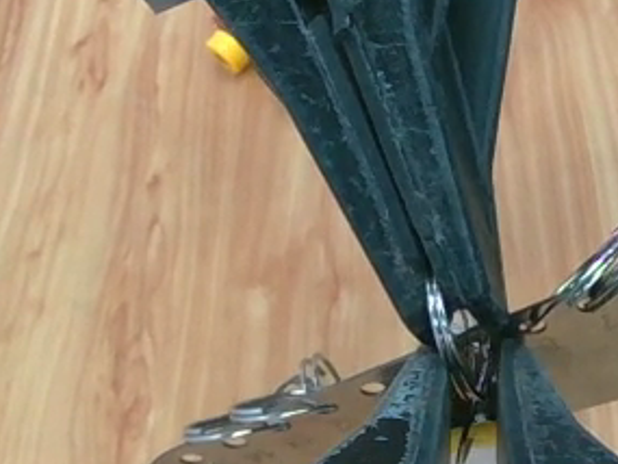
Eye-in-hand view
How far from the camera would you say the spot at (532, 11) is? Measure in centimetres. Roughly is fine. 55
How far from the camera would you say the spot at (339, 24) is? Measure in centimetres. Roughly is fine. 12
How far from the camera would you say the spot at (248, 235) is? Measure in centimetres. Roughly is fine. 55
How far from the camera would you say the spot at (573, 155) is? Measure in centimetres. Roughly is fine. 50
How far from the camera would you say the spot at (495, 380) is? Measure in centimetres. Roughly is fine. 13
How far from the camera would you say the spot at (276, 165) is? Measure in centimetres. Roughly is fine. 57
